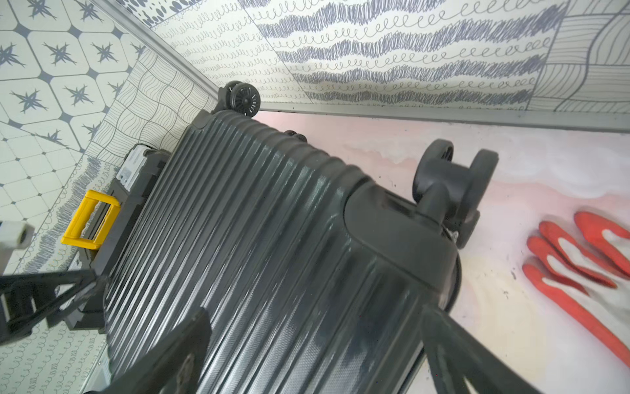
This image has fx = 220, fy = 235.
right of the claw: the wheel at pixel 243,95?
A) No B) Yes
A
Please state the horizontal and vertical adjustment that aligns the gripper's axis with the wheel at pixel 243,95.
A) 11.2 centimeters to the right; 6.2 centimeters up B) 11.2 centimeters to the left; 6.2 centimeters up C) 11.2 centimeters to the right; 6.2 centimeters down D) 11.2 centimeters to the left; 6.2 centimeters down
B
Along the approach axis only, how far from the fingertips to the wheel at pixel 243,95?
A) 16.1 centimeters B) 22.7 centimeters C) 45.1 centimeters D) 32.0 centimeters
D
